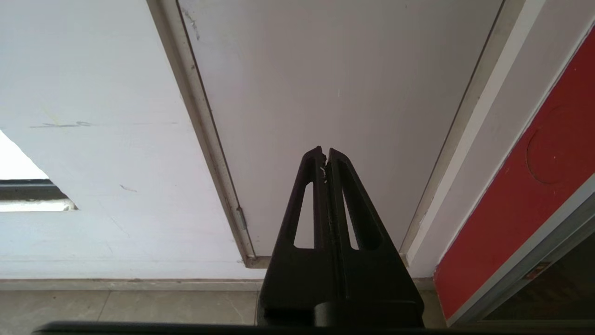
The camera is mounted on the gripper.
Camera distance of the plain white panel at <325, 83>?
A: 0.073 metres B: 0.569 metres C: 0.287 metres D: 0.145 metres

B: 0.569 metres

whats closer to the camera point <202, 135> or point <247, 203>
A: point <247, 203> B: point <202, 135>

B: point <202, 135>

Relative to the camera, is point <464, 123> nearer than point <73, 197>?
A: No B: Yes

B: Yes

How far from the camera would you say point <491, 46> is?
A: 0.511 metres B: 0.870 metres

A: 0.511 metres

